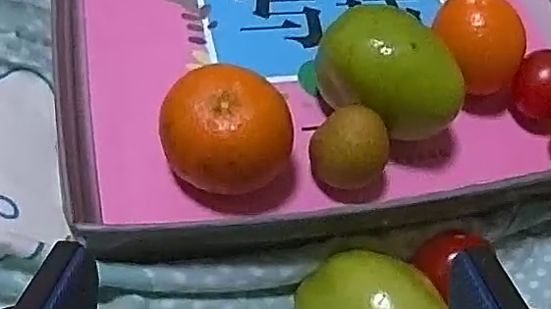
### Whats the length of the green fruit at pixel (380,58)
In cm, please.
5.3

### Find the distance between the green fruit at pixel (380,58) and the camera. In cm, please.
19.4

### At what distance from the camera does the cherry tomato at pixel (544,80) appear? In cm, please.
22.4

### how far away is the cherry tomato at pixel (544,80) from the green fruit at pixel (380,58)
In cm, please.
7.9

